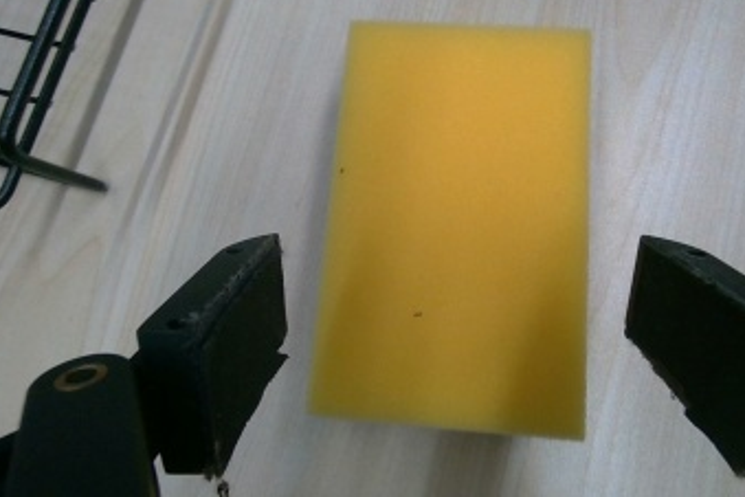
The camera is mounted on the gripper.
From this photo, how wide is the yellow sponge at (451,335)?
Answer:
0.067 meters.
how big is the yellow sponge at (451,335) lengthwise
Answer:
0.107 meters.
